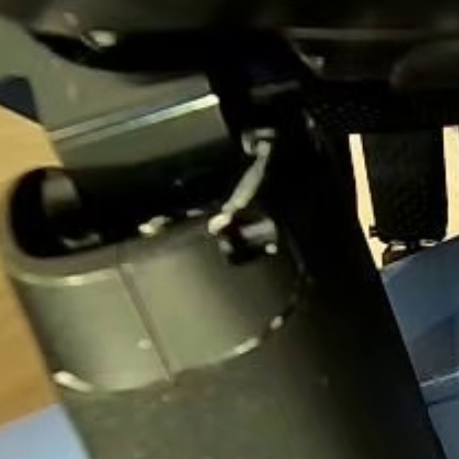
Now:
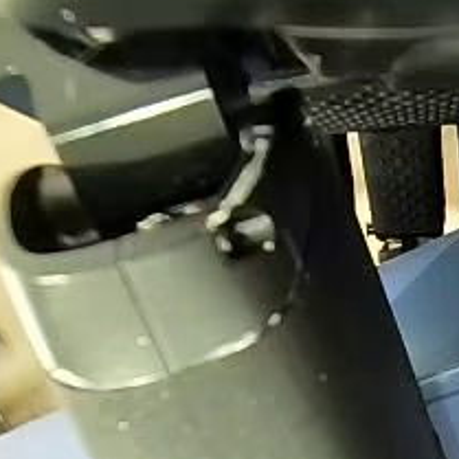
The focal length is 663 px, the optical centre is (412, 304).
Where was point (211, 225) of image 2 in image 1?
moved
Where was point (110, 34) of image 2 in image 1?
on the gripper
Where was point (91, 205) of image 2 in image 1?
on the gripper
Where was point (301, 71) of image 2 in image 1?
on the gripper
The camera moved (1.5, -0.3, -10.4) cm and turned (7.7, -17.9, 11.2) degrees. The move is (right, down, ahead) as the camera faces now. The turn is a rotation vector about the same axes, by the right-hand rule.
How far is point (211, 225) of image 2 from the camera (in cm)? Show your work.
In image 1: it moved, so can't triangulate
Depth ≈ 5.5 cm
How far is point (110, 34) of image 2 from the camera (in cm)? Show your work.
In image 1: it moves with the camera, so can't triangulate
Depth ≈ 5.6 cm
